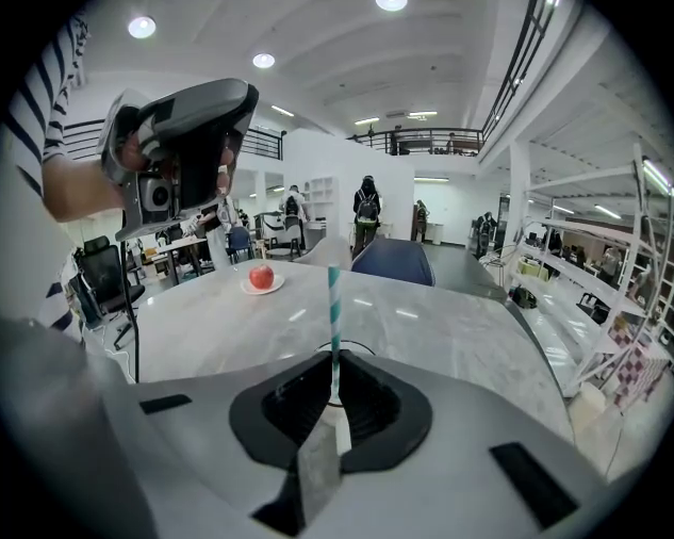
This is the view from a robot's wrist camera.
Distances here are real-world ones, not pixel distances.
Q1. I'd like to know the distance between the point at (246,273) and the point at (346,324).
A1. About 528mm.

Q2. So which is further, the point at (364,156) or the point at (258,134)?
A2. It's the point at (258,134).

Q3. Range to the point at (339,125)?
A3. The depth is 5322mm.

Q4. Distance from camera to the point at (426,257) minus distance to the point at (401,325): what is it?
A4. by 458mm

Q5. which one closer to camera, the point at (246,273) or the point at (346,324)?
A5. Going with the point at (346,324).

